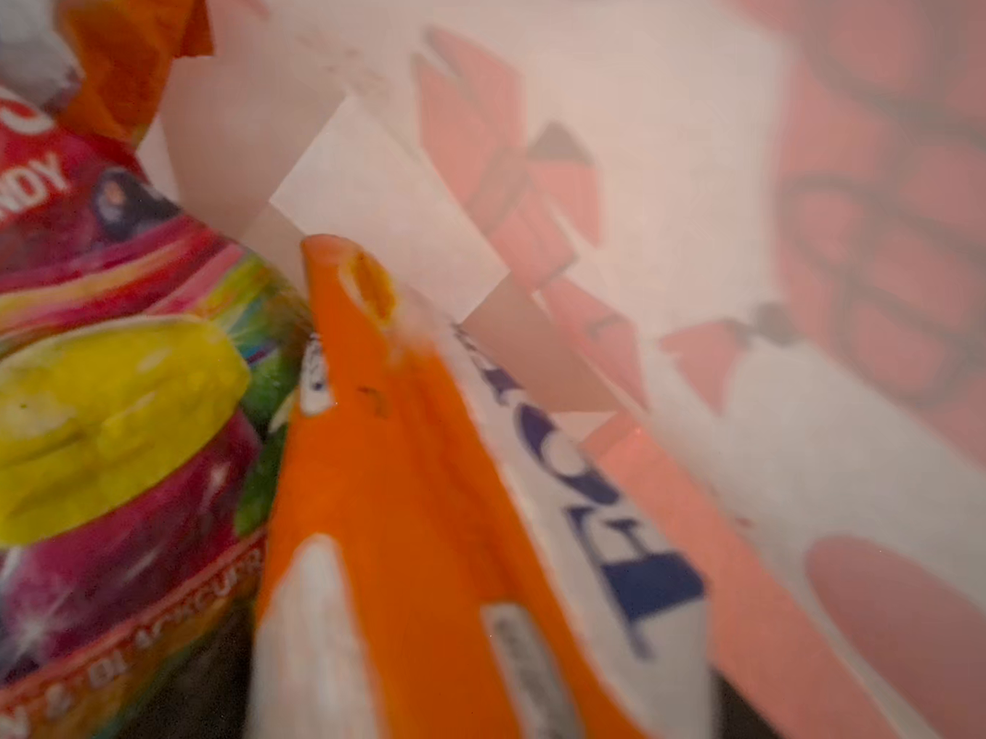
Operator: If the camera photo were rotated 180 degrees, which side of the orange packet at (522, 631) would the multicolour candy packet at (33, 356) appear on: right or left?
Robot: right
Operator: If the gripper swept sideways toward the multicolour candy packet at (33, 356), which of its sides, left or right, would the gripper reach first, as seen from the camera?
Robot: right
